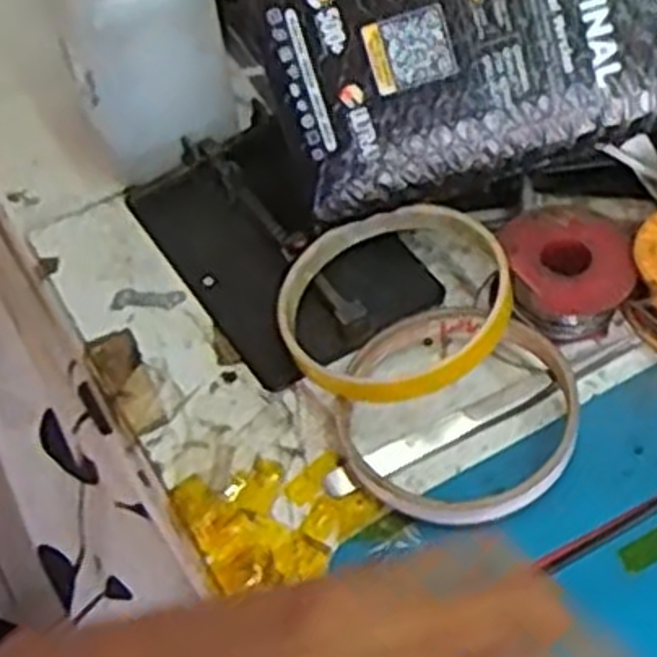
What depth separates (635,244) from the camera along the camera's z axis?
1.219 feet

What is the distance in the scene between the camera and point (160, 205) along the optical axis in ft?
1.434

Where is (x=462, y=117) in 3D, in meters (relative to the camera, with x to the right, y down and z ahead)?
(0.049, -0.075, 0.374)

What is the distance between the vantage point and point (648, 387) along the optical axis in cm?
36.6

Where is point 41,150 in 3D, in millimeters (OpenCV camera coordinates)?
(-119, -74, 460)

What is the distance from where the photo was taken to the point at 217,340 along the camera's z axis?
1.300 feet

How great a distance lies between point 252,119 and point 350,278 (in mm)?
99

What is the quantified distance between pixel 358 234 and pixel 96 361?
4.25 inches

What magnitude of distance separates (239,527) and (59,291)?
13.3cm

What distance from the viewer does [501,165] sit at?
383mm

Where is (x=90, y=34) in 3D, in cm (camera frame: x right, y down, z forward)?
(-8.6, -10.7, 40.3)

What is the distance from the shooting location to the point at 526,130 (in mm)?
375

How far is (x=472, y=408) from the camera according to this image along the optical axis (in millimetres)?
364

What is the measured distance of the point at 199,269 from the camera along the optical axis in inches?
16.40

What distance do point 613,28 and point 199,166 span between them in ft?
0.580

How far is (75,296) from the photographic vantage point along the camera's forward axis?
41.7 cm

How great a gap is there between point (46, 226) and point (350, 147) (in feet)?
0.454

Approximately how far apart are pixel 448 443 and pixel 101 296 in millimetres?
148
